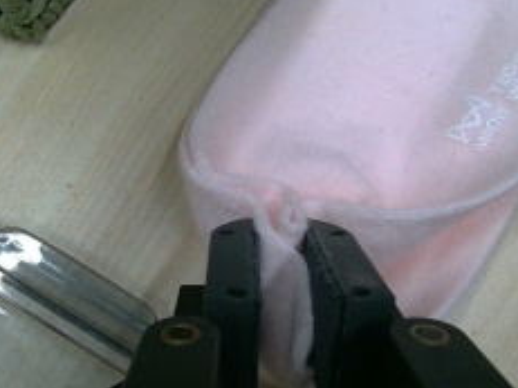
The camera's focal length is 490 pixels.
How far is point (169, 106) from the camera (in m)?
0.12
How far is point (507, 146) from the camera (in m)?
0.11
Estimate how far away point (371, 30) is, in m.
0.12
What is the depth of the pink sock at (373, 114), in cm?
11.9
